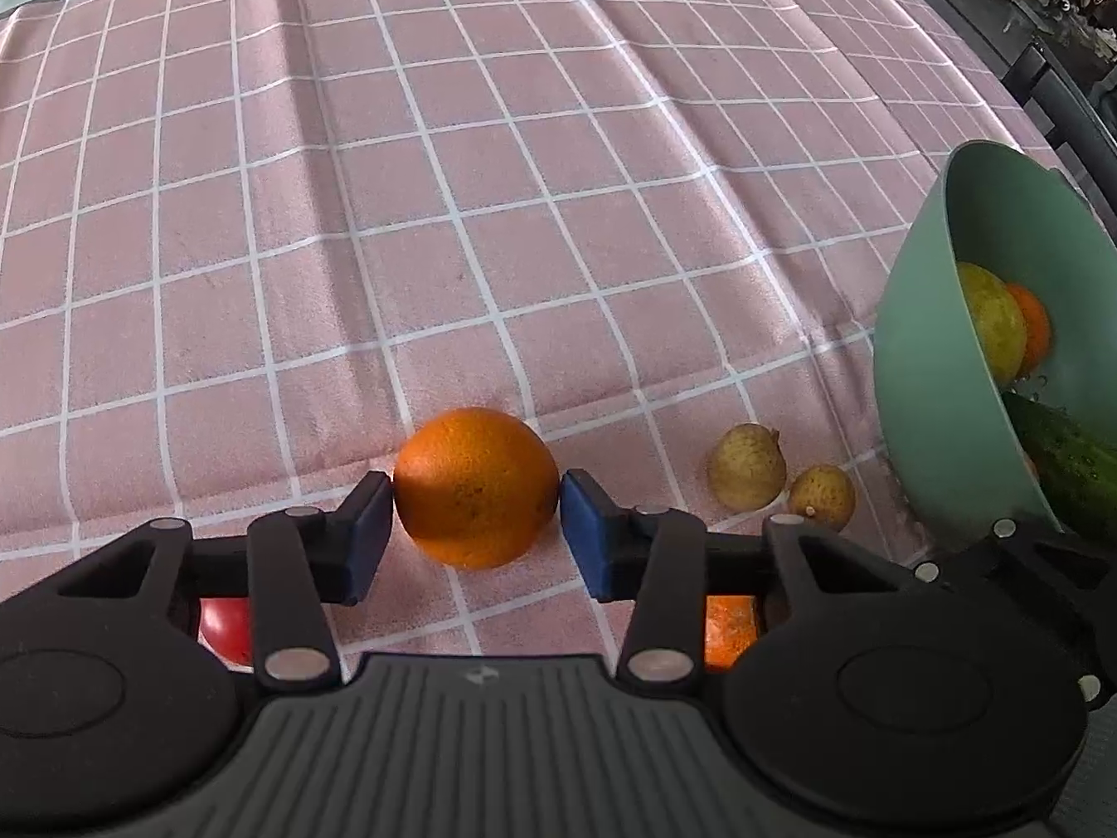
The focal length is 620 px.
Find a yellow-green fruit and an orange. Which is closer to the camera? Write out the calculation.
Yellow-green fruit: at (1000, 324), depth ≈ 17.0 cm
Orange: at (475, 474), depth ≈ 14.1 cm
Comparison: 14.1 < 17.0
Closer to the camera: orange
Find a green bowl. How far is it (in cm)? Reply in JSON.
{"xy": [1000, 211], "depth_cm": 21.3}
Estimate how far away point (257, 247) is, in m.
0.217
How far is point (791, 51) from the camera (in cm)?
32.8
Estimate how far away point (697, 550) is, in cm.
8.6
